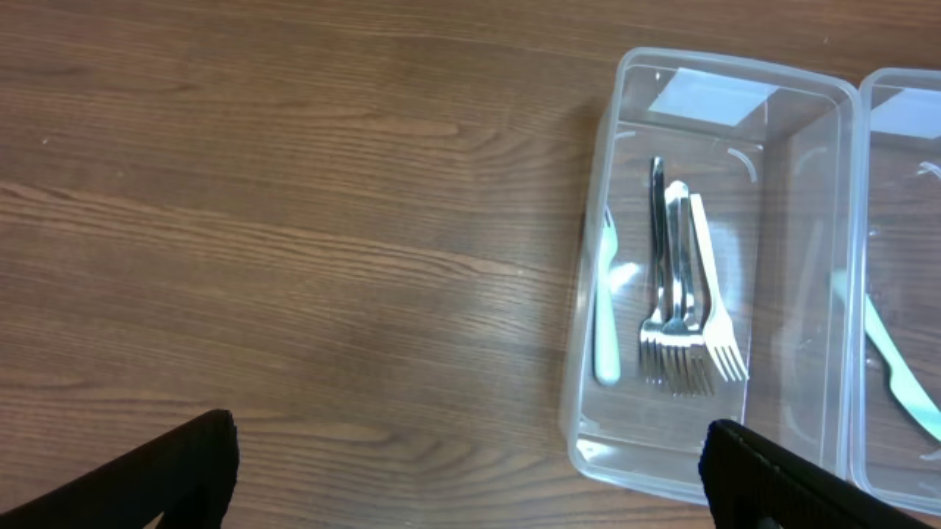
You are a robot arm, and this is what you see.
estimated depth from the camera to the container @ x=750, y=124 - 422 mm
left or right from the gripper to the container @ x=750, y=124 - Right
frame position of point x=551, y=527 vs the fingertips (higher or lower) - Lower
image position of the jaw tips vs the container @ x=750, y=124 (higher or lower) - Lower
